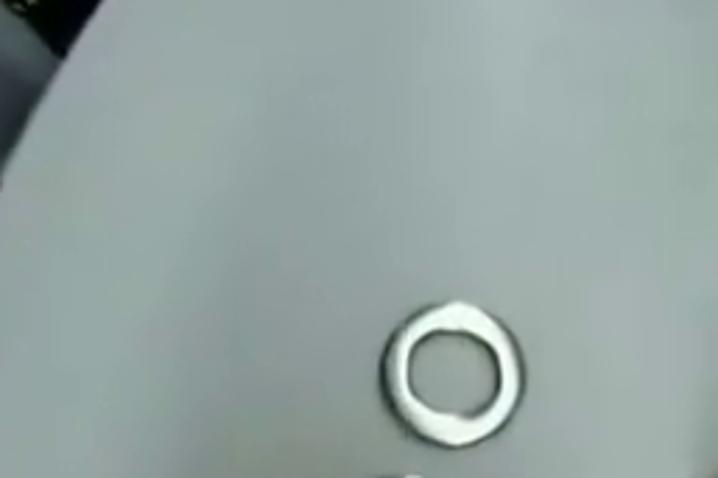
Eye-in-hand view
Width-wise, the small washer at (x=456, y=317) comes in at 3 cm.
